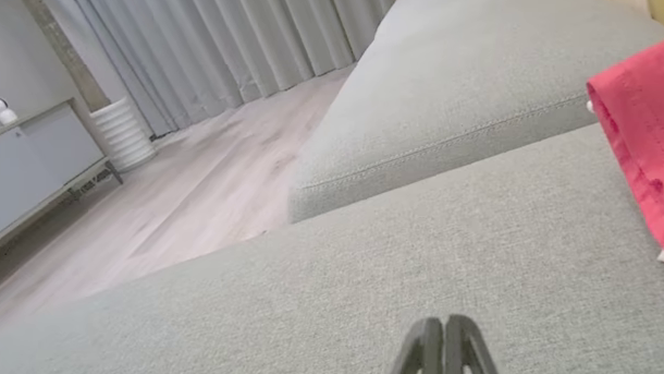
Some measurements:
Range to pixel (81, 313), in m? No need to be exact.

Approximately 0.49 m

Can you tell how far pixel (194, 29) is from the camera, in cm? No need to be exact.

Approximately 403 cm

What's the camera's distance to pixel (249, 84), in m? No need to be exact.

Approximately 4.10 m

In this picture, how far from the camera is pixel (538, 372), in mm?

Approximately 188 mm

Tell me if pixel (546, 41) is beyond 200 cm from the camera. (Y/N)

N

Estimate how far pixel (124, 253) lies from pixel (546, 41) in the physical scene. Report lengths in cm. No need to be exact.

Approximately 171 cm

